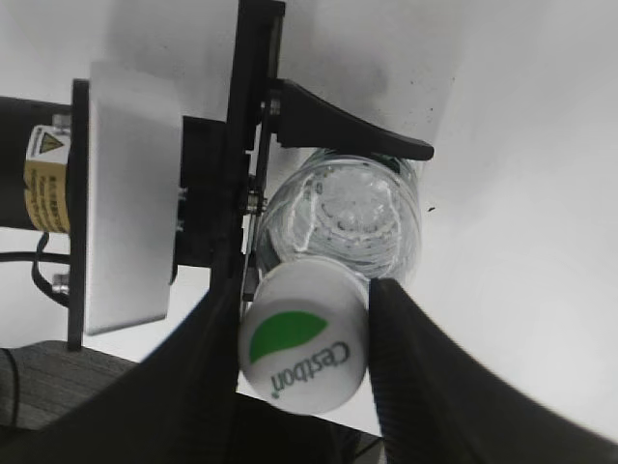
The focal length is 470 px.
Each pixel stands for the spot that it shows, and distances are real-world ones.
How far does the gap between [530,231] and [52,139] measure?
0.23 m

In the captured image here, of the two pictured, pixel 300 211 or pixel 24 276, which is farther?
pixel 24 276

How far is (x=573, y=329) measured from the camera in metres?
0.27

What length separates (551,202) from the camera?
0.25 m

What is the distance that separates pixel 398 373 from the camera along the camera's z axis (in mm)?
91

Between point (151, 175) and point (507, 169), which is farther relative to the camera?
point (507, 169)

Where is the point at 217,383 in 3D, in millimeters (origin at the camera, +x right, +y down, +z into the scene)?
(-18, 33, 92)

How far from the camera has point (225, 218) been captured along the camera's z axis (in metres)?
0.18

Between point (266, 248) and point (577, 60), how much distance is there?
174mm

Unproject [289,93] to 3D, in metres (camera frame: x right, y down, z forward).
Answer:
(-0.009, -0.046, 0.182)

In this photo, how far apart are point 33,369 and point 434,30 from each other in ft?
4.92

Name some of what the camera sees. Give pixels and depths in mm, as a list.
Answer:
- white cap (304, 350): 107 mm

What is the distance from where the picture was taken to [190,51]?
0.859 ft

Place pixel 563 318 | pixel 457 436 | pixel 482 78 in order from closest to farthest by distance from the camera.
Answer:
pixel 457 436 < pixel 482 78 < pixel 563 318

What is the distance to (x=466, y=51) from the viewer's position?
234mm

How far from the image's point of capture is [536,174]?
0.814 ft

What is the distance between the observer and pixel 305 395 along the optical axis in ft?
0.36

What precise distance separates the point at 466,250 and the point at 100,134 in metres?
0.21
